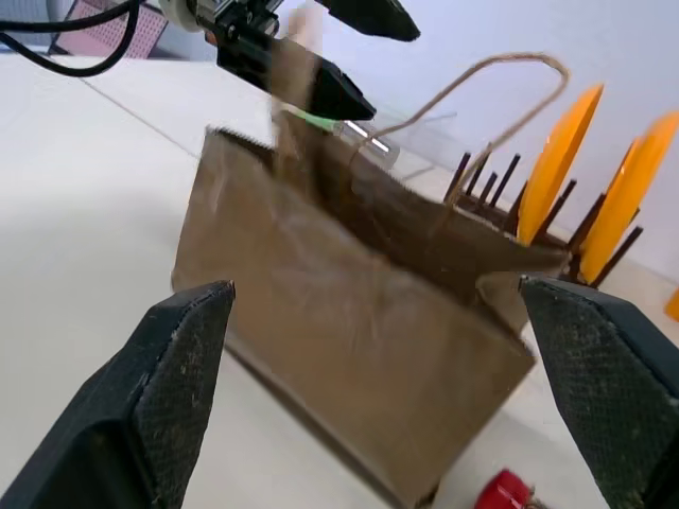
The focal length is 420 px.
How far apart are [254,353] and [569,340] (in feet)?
0.63

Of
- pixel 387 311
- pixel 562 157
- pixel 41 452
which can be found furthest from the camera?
pixel 562 157

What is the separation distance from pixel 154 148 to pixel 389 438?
0.40 meters

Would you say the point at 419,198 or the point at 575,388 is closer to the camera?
the point at 575,388

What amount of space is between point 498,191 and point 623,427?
0.51 metres

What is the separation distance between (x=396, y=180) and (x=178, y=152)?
0.33 metres

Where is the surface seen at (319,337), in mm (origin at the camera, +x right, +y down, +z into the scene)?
(-7, 42, 214)

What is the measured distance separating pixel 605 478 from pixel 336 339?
14.4cm

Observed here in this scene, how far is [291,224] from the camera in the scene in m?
0.21

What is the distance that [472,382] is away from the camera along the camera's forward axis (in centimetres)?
17.6

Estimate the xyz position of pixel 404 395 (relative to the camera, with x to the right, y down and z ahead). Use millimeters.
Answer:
(33, 65, 194)

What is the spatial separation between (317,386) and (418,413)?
0.06m

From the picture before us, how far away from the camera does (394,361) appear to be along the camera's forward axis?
0.19m

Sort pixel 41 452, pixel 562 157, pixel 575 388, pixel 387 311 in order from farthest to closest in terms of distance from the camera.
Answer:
pixel 562 157, pixel 387 311, pixel 575 388, pixel 41 452

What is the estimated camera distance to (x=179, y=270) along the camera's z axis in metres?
0.27

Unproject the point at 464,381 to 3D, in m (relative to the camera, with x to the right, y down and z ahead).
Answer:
(0.055, 0.054, 0.178)

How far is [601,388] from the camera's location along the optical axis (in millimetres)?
72

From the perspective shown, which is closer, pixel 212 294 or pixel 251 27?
pixel 212 294

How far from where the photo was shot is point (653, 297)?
1.674 ft

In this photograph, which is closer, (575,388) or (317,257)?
(575,388)

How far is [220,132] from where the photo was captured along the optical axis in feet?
0.76

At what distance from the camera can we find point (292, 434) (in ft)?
0.74

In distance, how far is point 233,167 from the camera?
0.23 meters
